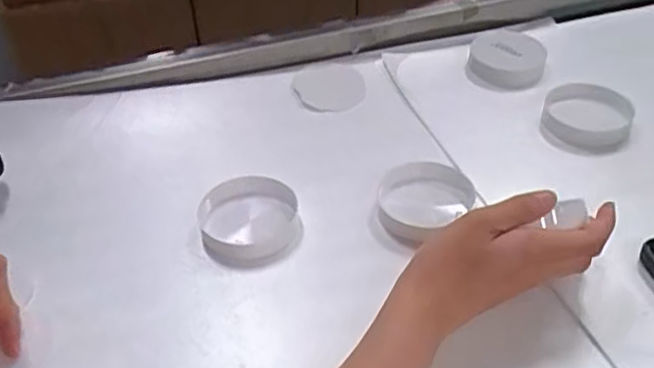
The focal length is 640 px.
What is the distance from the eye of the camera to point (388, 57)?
65.5 centimetres

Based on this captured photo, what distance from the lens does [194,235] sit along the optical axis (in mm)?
485

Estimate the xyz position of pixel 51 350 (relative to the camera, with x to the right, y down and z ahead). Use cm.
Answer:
(-18.3, 11.1, 42.3)

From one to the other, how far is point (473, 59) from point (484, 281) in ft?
1.056

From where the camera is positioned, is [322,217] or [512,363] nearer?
[512,363]

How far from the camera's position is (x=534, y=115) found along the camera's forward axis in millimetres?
606

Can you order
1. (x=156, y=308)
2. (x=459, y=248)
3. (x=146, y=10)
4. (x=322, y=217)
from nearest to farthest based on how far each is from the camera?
(x=459, y=248), (x=156, y=308), (x=322, y=217), (x=146, y=10)

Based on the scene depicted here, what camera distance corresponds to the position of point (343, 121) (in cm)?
61.5

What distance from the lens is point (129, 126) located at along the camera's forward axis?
603 millimetres

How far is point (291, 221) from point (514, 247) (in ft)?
0.612

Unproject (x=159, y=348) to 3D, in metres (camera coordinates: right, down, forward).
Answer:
(-0.112, 0.110, 0.425)

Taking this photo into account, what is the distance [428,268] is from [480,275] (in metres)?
0.032

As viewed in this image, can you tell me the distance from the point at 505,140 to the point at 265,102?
0.772 feet

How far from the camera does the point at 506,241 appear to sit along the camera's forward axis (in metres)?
0.386

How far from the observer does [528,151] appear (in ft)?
1.910

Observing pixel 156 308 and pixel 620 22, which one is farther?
pixel 620 22

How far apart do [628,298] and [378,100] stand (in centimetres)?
29.6

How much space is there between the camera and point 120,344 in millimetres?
428

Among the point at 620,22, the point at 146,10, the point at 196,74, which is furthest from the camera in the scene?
the point at 146,10

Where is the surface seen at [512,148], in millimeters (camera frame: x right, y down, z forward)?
(176, -33, 603)

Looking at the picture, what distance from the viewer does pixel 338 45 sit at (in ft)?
2.173

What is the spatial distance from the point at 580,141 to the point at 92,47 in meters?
1.225

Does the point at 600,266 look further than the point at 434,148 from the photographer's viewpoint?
No
